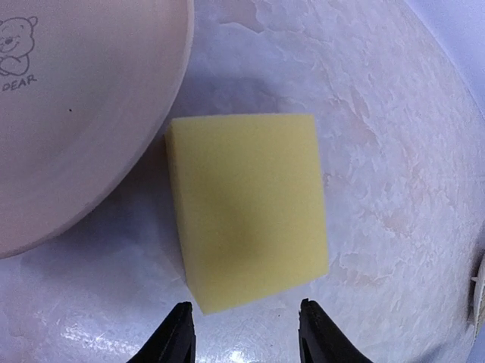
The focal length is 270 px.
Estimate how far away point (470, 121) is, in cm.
30.5
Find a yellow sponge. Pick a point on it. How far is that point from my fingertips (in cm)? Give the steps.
Where the fingertips would meet: pixel (246, 314), depth ≈ 9.4 cm
Yellow sponge: pixel (246, 175), depth ≈ 11.0 cm
Forward = object depth − fingertip depth = 11.0 − 9.4 = 1.6 cm
Right of the fingertips ≈ 0.0 cm
Down from the fingertips ≈ -5.3 cm
Straight-line distance = √(forward² + right² + down²) = √(1.6² + 0.0² + (-5.3)²) = 5.5 cm
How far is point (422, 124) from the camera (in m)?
0.23
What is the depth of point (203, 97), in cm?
13.6
